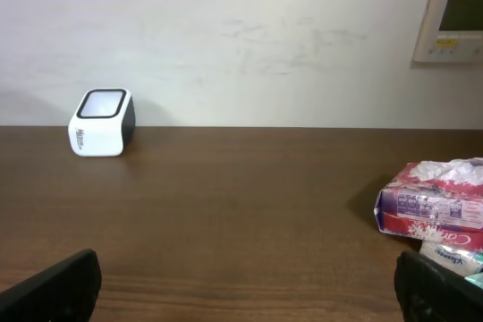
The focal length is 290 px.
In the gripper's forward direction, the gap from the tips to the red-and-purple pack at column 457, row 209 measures 0.16 m.
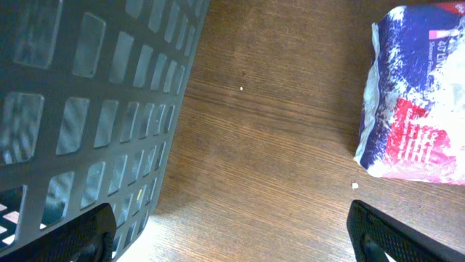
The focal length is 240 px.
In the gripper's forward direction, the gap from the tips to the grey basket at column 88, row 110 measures 0.04 m.
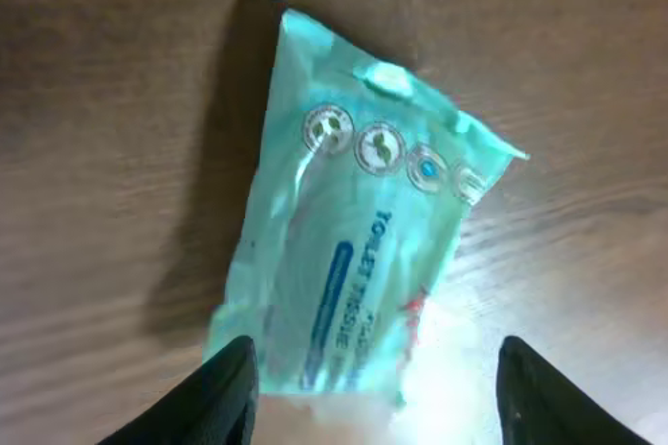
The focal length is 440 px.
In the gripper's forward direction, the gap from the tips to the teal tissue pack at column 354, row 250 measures 0.03 m.
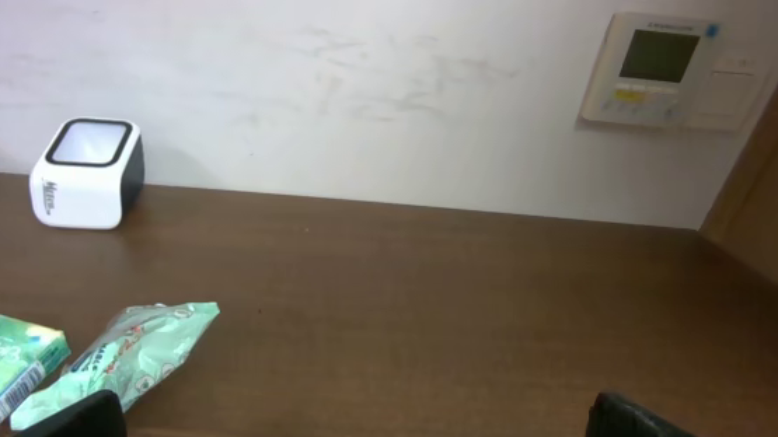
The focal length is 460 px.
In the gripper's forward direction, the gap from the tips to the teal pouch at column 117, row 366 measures 0.14 m.
